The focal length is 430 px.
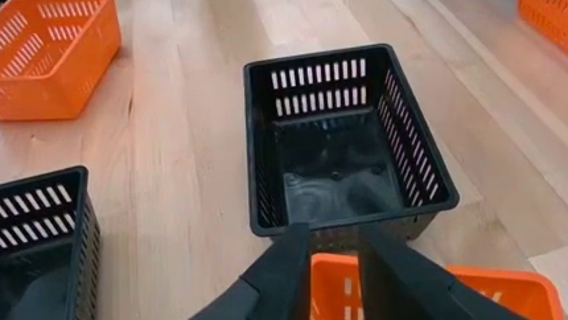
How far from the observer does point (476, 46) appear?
0.403 metres

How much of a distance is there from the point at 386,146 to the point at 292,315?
0.267m

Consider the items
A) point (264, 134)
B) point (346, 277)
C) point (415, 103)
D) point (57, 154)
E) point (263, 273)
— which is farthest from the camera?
point (57, 154)

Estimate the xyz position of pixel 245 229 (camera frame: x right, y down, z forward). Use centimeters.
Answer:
(-2.6, 4.7, 28.9)

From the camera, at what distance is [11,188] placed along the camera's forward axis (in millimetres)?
270

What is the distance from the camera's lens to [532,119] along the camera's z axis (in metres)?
0.327

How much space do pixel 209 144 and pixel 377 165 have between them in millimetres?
136

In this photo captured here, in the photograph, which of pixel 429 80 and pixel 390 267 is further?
pixel 429 80

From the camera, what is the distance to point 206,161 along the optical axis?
33.9 cm

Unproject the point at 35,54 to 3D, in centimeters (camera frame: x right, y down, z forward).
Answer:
(-26.4, -11.1, 46.3)

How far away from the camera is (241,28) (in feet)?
1.555

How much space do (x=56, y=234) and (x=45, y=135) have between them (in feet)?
0.423

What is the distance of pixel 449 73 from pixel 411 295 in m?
0.348

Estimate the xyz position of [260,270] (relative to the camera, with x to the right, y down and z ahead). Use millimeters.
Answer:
(-4, 20, 77)

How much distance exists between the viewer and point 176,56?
0.451 meters

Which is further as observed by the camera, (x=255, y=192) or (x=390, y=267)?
(x=255, y=192)

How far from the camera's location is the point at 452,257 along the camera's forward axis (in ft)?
0.836

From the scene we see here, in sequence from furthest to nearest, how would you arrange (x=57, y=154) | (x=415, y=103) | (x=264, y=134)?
1. (x=57, y=154)
2. (x=264, y=134)
3. (x=415, y=103)

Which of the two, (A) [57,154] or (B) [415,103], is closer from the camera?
(B) [415,103]

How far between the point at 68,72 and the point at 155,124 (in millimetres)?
83

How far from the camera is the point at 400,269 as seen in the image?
79mm

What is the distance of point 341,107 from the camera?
35.1cm

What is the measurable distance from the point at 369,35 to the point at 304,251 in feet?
1.285
